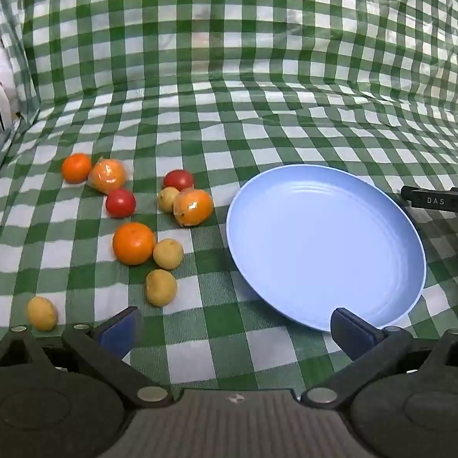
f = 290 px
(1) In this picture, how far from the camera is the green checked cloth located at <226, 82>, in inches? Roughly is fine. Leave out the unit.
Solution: 19
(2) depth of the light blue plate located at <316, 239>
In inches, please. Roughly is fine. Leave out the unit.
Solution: 11
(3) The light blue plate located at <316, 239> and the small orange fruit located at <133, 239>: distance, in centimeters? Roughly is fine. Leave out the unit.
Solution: 17
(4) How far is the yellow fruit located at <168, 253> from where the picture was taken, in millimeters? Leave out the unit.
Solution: 240
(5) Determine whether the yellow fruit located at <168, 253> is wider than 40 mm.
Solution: No.
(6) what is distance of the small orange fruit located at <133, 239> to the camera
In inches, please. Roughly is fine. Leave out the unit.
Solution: 9
